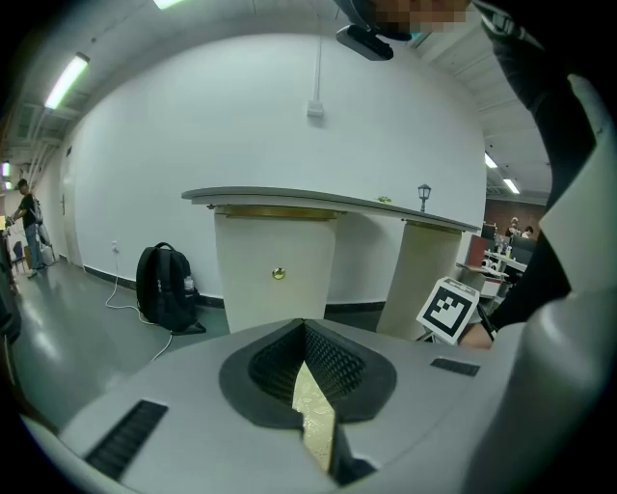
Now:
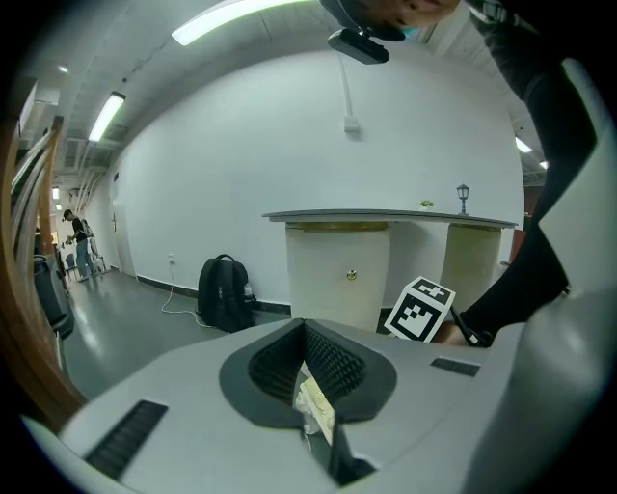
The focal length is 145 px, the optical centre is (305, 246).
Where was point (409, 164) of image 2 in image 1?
[370, 158]
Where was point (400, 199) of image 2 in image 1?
[357, 193]
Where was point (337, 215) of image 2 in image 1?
[255, 196]
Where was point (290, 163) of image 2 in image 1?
[243, 143]
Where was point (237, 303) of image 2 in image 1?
[176, 298]
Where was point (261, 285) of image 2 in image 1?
[204, 277]
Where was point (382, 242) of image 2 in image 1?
[325, 235]
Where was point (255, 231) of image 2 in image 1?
[199, 217]
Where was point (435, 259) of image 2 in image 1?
[388, 256]
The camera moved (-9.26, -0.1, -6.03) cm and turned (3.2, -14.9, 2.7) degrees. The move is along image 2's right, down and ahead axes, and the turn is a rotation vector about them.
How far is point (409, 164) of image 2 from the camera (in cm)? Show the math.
Same point in image 1: (370, 158)
Lens distortion: too large to triangulate
Estimated depth ≈ 74.8 cm
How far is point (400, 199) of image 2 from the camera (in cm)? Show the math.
Same point in image 1: (357, 193)
Lens distortion: too large to triangulate
Estimated depth ≈ 80.6 cm
